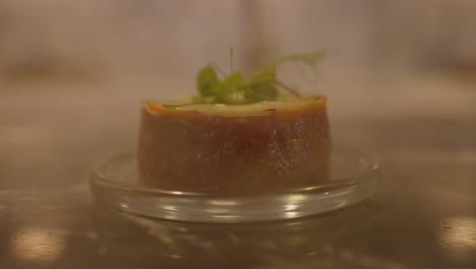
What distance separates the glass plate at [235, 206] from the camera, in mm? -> 387 mm
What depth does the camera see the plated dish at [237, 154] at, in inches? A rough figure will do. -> 16 in
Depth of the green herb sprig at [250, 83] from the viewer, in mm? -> 446 mm
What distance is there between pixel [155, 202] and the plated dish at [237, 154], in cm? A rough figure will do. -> 4 cm
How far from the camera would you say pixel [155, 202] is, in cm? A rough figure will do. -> 40 cm
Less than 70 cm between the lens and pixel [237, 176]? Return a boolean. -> true
